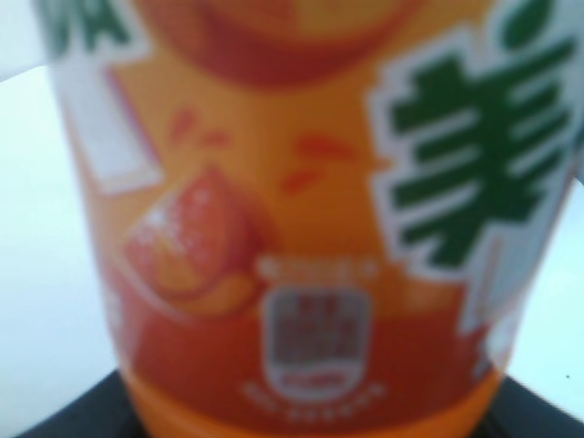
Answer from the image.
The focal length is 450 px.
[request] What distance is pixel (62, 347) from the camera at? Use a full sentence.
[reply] Looking through the camera, pixel (62, 347) is about 19.3 centimeters away.
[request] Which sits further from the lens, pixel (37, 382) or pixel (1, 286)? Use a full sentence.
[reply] In this photo, of pixel (1, 286) and pixel (37, 382), the more distant one is pixel (1, 286).
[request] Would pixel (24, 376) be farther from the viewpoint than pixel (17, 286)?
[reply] no
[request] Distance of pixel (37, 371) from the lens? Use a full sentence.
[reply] The camera's distance to pixel (37, 371) comes out to 18.1 centimeters.
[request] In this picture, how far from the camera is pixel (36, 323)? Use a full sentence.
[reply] The z-distance from the camera to pixel (36, 323) is 20.0 centimeters.
